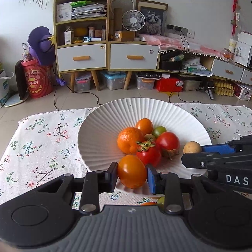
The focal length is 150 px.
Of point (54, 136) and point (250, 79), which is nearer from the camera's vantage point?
point (54, 136)

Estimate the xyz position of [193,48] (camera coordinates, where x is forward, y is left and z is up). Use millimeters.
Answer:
(962, -538, 641)

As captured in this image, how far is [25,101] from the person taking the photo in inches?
40.30

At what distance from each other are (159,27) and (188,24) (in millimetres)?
317

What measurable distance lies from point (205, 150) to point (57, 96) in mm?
1146

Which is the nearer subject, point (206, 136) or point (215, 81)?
point (206, 136)

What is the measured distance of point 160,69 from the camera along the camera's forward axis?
3.470 feet

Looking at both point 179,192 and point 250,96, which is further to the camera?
point 250,96

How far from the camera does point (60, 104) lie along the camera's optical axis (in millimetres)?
977

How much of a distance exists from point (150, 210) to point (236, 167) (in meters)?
0.067

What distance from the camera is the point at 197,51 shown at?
3.183 ft

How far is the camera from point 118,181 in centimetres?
15.2

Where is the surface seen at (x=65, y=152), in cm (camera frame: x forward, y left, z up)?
(23.1, 10.4, -4.4)

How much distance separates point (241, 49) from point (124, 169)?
5.825 ft

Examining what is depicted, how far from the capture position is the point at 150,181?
0.110m

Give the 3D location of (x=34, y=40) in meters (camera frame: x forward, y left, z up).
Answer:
(0.771, 0.680, 0.637)

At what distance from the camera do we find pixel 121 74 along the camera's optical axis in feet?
3.639

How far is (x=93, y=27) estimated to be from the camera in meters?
0.916

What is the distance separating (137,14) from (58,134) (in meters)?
1.063

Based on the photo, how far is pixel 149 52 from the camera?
95.7 centimetres

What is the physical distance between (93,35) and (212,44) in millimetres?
1186

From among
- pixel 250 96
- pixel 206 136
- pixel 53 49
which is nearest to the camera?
pixel 206 136

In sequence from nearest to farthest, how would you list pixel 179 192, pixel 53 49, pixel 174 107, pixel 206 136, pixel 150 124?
1. pixel 179 192
2. pixel 206 136
3. pixel 150 124
4. pixel 174 107
5. pixel 53 49
